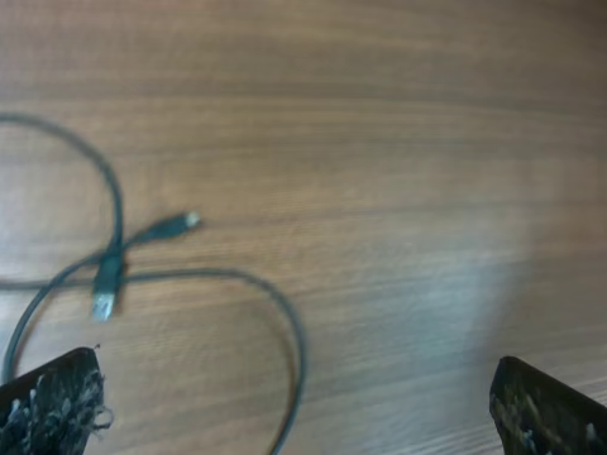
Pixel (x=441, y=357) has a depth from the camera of 0.333 m.
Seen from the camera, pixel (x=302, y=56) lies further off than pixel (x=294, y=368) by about 0.050 m.
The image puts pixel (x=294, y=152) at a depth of 0.322 m.
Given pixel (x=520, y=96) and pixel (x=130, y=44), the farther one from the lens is pixel (x=520, y=96).
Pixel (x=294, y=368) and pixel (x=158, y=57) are 0.247 m apart.
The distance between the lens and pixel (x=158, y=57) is 0.300 m.
